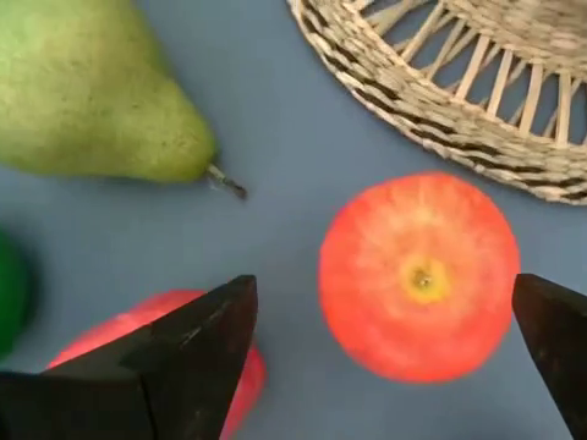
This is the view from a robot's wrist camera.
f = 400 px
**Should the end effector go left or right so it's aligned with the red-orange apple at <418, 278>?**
right

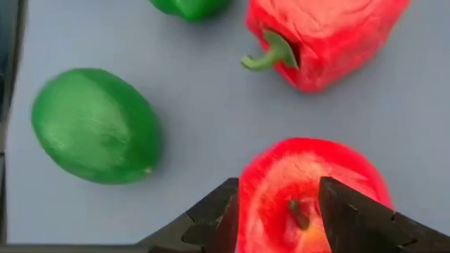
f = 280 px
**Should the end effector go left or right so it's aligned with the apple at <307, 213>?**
right

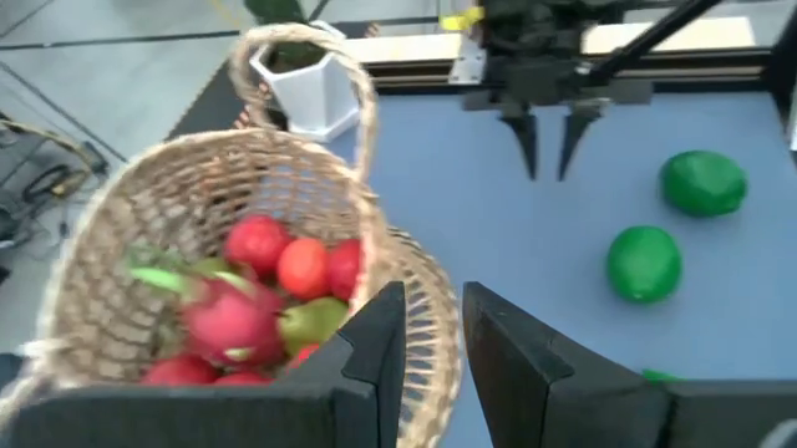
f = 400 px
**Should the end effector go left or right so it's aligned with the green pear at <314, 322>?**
left

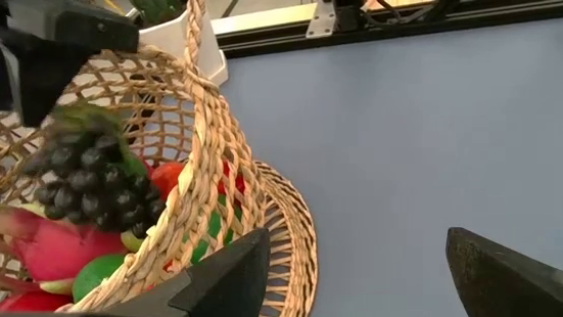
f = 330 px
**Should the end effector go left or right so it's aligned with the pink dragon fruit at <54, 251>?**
left

